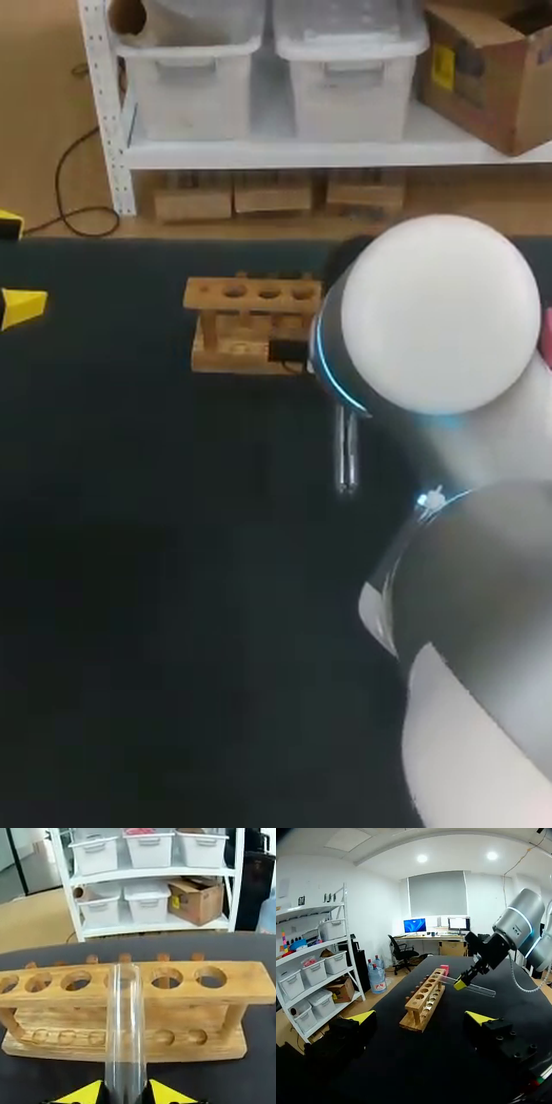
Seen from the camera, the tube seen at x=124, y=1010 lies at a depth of 11.4 cm.
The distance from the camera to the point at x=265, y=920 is 142.3 cm.
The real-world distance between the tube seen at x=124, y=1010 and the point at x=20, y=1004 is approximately 8.3 cm.
